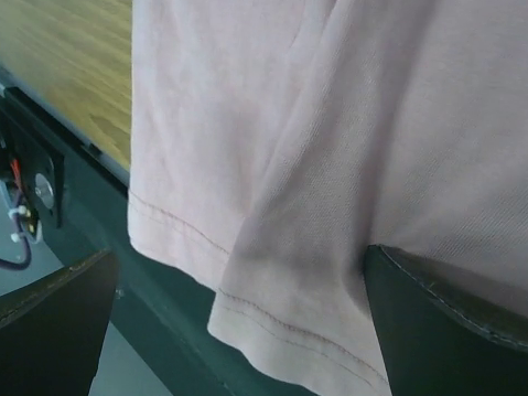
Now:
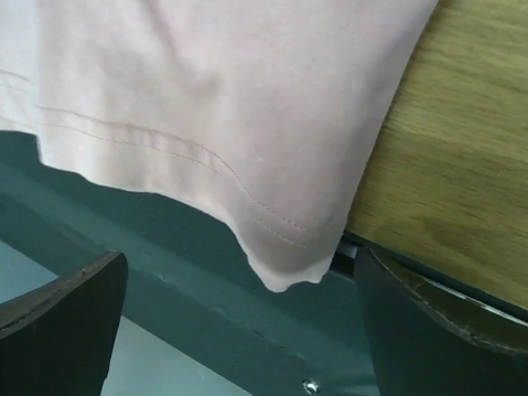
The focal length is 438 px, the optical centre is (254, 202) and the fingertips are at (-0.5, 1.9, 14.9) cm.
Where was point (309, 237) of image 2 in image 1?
out of view
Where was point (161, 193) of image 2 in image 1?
[318, 393]
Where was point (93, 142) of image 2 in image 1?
[266, 335]
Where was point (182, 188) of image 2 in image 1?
[341, 395]
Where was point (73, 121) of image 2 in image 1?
[252, 312]
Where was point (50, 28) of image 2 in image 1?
[260, 237]
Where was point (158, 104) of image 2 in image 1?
[339, 319]
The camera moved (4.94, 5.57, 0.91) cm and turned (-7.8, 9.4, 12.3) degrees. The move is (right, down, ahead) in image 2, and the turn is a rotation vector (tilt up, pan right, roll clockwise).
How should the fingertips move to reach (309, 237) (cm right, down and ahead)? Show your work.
In image 1: out of view, so can't triangulate
Depth ≈ 15.3 cm
Right of the camera = (x − centre x) × depth / focal length = (309 − 254) × 15.3 / 438 = 1.9 cm
Down from the camera = (y − centre y) × depth / focal length = (237 − 202) × 15.3 / 438 = 1.2 cm
From the fingertips = (right, down, depth) − fingertips = (1.9, 1.2, 15.3) − (-0.5, 1.9, 14.9) = (2.4, -0.7, 0.4) cm
Between the fingers? maybe
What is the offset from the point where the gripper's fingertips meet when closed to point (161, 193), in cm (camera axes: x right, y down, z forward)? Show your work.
In image 1: (318, 393)
Lens distortion: small
Without the rotation = (318, 393) rotated by (7.8, -9.4, -12.3) degrees = (275, 314)
Shift in y = 314 − 193 = 121 px
Pixels from centre = 314 − 202 = 112 px
Depth = (focal length × move down − pixels from centre × move ahead) / shift = (438 × 5.57 − 112 × 0.91) / 121 = (2439.66 − 101.92) / 121 = 2337.74 / 121 = 19.3 cm
Right of the camera = (x − centre x) × depth / focal length = (161 − 254) × 19.3 / 438 = -4.1 cm
Down from the camera = (y − centre y) × depth / focal length = (193 − 202) × 19.3 / 438 = -0.4 cm
From the fingertips = (right, down, depth) − fingertips = (-4.1, -0.4, 19.3) − (-0.5, 1.9, 14.9) = (-3.6, -2.3, 4.4) cm
Between the fingers? no
